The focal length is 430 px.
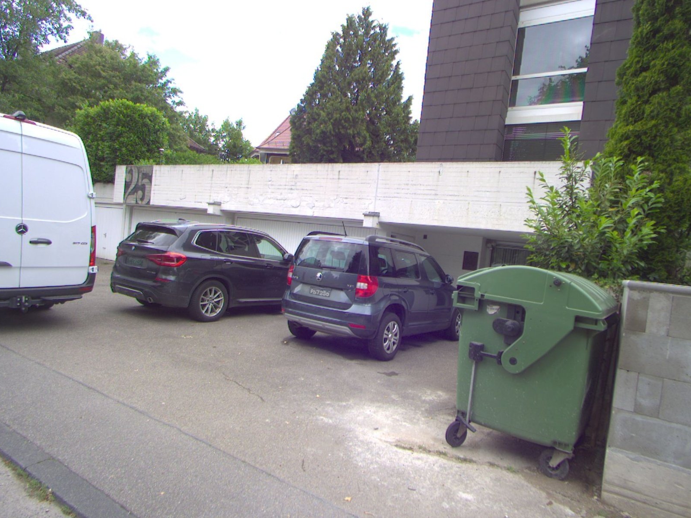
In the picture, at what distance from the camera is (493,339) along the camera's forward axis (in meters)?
3.15

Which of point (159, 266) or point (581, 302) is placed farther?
point (159, 266)

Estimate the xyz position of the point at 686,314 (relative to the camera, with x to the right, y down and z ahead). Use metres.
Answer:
(2.09, 0.33, 2.55)

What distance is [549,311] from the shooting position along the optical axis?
2.87 metres

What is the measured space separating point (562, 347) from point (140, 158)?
16.7 m

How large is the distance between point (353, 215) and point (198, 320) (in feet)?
14.8

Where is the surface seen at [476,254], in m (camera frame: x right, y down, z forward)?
(3.37, -0.10, 10.85)

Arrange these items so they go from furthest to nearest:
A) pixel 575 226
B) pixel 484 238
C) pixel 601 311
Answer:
pixel 484 238, pixel 575 226, pixel 601 311

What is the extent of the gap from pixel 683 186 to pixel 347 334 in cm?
399

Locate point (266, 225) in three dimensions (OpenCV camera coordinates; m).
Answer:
(-2.30, -0.94, 12.60)

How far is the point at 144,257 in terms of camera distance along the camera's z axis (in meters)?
6.89

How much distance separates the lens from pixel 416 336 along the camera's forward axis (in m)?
7.15

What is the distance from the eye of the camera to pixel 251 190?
478 inches

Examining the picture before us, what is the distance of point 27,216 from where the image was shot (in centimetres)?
547

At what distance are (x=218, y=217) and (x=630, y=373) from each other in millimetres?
12717

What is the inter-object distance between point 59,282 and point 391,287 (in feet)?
14.8

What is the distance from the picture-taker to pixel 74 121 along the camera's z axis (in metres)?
17.4

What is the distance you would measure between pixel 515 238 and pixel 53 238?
8.65 meters

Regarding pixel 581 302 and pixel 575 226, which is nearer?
pixel 581 302

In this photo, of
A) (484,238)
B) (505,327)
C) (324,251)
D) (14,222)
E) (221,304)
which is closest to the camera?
(505,327)

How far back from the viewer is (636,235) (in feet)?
13.5

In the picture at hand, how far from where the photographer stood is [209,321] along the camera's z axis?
7282 millimetres

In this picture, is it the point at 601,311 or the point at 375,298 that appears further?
the point at 375,298
